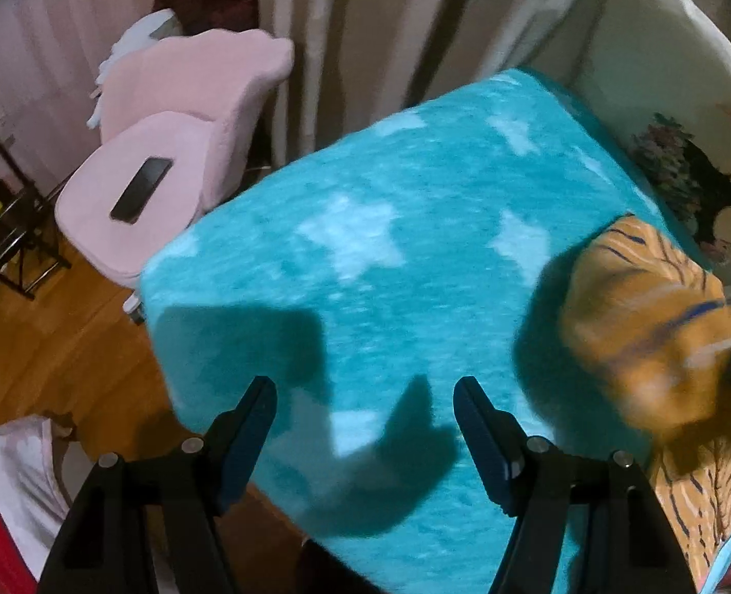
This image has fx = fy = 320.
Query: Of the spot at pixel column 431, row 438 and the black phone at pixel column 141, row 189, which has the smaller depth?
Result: the spot at pixel column 431, row 438
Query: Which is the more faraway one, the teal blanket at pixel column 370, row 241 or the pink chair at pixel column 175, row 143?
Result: the pink chair
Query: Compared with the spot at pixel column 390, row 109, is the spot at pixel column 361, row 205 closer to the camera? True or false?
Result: true
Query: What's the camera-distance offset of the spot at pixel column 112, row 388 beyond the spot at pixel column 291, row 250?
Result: 617mm
